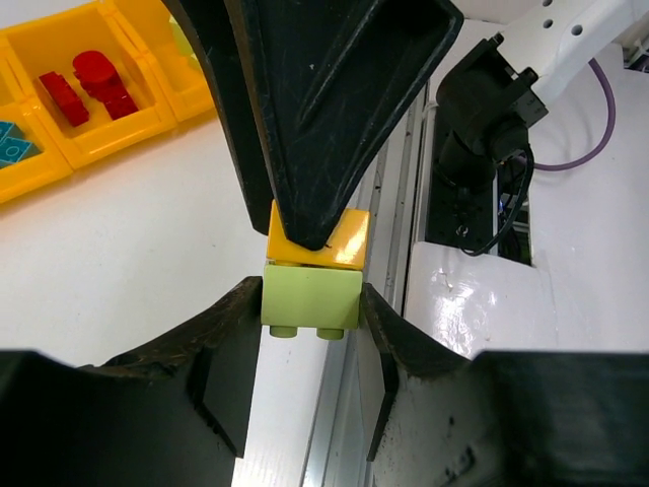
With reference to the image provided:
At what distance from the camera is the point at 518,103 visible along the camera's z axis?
0.32 meters

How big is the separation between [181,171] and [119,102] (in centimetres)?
11.5

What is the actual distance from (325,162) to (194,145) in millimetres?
398

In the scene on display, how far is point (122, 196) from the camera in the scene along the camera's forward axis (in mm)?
435

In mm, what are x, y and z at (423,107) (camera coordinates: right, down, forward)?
(134, -190, 537)

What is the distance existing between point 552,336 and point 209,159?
0.41 m

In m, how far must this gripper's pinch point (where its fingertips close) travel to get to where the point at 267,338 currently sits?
0.24

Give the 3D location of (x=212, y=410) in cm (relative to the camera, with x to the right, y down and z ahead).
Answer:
(-2.4, 3.5, 8.4)

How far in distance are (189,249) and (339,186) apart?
32.3 centimetres

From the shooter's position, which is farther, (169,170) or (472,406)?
(169,170)

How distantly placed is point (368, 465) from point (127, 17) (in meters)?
0.57

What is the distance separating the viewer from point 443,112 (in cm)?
37.7

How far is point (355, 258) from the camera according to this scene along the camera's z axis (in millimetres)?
130

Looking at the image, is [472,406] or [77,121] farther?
[77,121]

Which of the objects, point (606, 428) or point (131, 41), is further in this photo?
point (131, 41)

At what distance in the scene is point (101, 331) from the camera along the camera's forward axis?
0.37 meters

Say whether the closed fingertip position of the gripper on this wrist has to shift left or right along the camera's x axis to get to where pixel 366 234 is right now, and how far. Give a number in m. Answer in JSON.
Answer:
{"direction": "right", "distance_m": 0.020}

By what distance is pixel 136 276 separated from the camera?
0.39 meters

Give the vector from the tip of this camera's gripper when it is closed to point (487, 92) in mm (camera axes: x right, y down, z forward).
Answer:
(143, -147, 184)

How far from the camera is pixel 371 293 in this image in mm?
128

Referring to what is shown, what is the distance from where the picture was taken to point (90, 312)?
37.5cm

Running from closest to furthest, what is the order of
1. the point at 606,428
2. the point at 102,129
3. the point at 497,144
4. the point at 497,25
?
the point at 606,428 → the point at 497,144 → the point at 102,129 → the point at 497,25

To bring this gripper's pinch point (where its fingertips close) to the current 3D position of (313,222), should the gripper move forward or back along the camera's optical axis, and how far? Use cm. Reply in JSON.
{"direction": "back", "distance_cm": 3.0}

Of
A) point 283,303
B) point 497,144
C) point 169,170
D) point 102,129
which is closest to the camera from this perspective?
point 283,303

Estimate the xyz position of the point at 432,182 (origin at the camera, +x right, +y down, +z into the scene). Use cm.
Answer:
(12.2, -7.4, 45.0)

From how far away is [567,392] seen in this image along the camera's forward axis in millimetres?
32

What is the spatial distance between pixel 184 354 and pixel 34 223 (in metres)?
0.44
